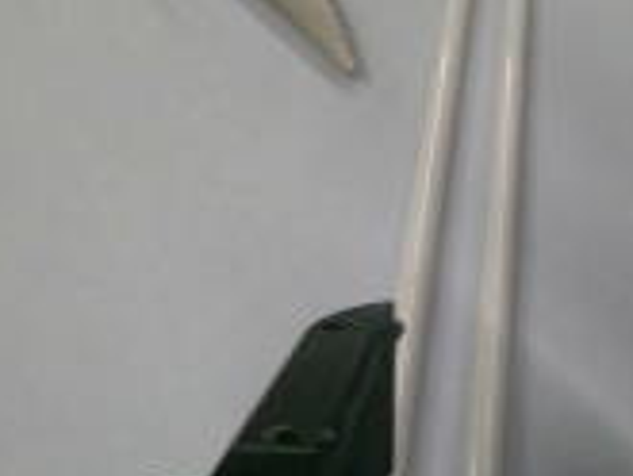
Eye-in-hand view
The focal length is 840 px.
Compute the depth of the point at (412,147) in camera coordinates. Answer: 0.155 metres
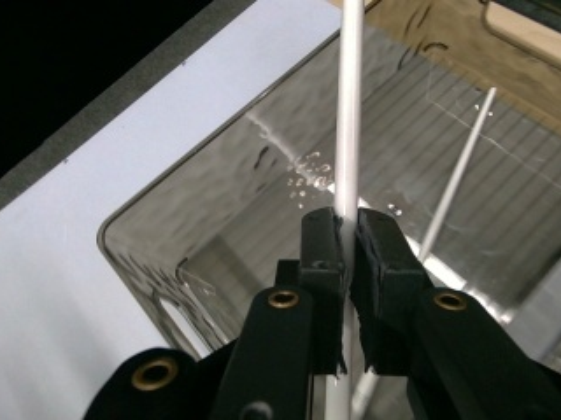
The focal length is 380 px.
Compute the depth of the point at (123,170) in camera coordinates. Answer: 0.303 metres
